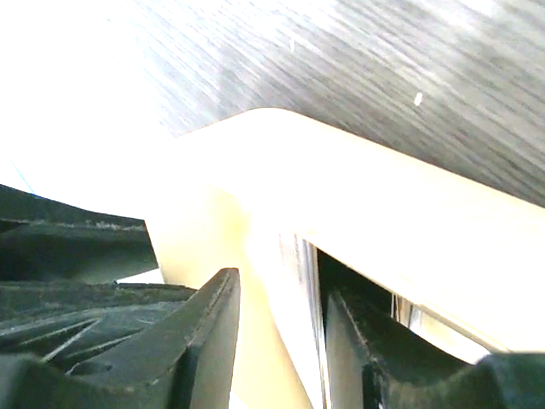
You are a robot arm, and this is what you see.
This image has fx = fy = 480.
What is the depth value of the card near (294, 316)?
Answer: Approximately 0.161 meters.
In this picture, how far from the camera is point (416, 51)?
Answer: Approximately 0.105 meters.
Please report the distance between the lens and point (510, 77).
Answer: Approximately 0.091 meters.
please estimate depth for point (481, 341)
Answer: Approximately 0.072 meters.
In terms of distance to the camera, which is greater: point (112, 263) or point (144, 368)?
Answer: Point (112, 263).
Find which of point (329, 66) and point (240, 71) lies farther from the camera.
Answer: Point (240, 71).
